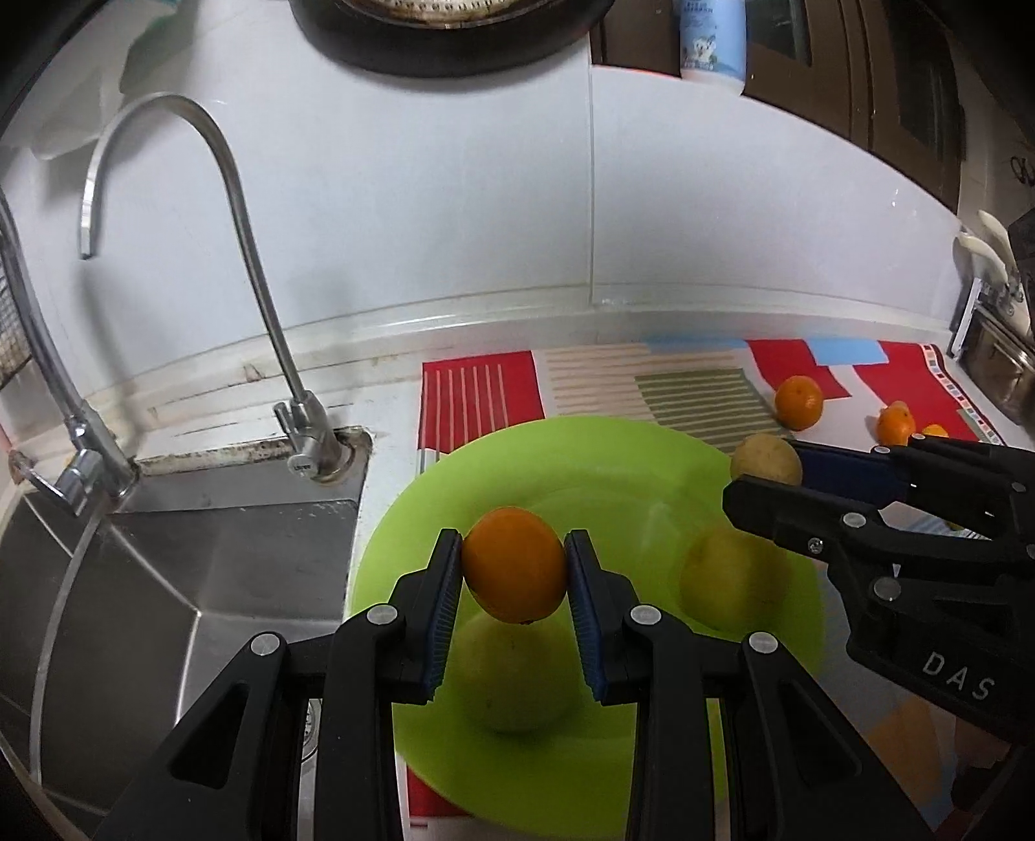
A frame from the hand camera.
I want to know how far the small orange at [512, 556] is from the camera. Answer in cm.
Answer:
10.3 cm.
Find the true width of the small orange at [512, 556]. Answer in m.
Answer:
0.029 m.
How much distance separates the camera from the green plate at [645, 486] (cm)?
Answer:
21.1 cm.
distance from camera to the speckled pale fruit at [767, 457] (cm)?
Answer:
10.9 cm.
